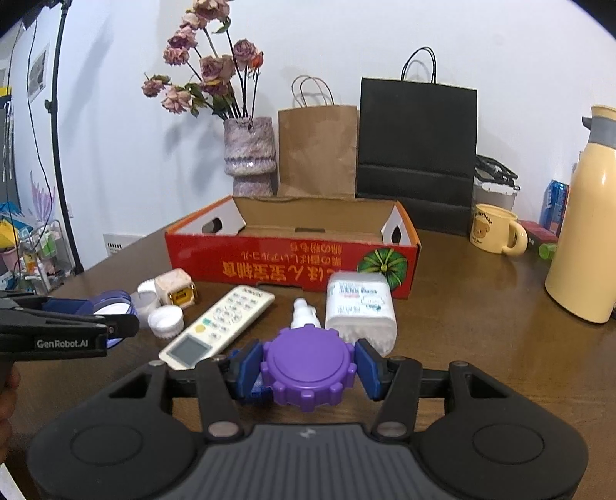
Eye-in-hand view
What's farther from the viewpoint: the point at (x=518, y=303) or the point at (x=485, y=180)? Use a full sentence.
Of the two, the point at (x=518, y=303) and the point at (x=485, y=180), the farther is the point at (x=485, y=180).
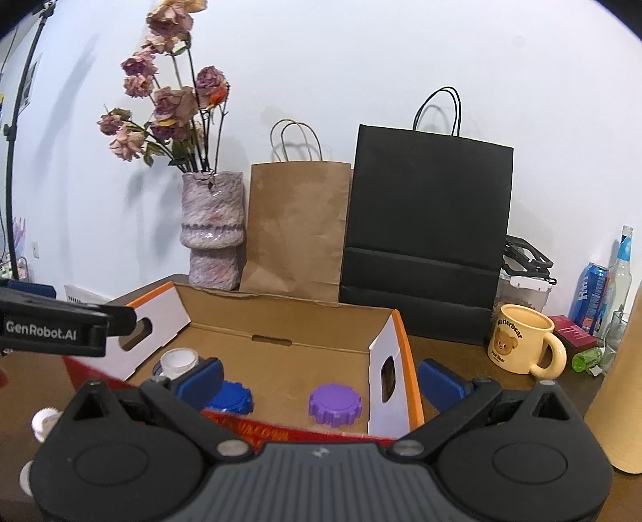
What's farther from the viewpoint: the point at (x=559, y=310) or the point at (x=399, y=152)? Use a full sentence.
Of the two, the point at (x=559, y=310) and the point at (x=399, y=152), the farther is the point at (x=559, y=310).
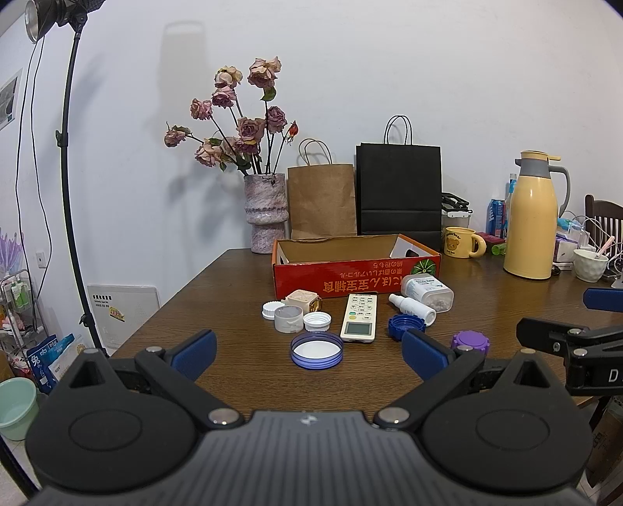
What's farther from the viewpoint: the point at (x=439, y=382) or the point at (x=106, y=245)? Use a full sentence.
Of the two, the point at (x=439, y=382) and the point at (x=106, y=245), the farther is the point at (x=106, y=245).
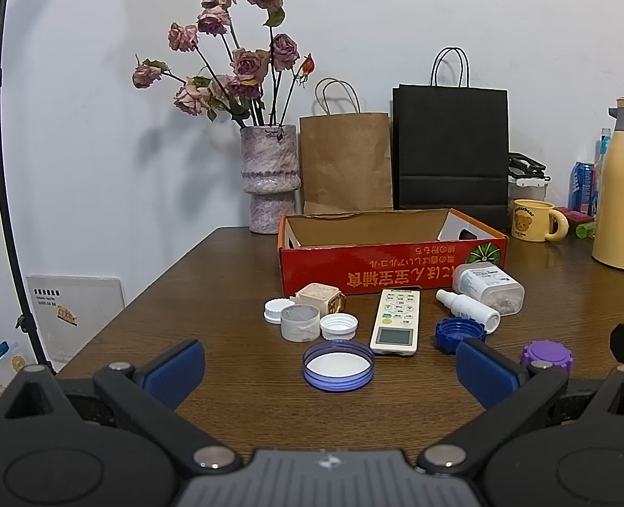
What's farther from the viewpoint: the point at (x=103, y=238) or the point at (x=242, y=289)? Use a full sentence.
Of the two, the point at (x=103, y=238) and the point at (x=242, y=289), the farther is the point at (x=103, y=238).
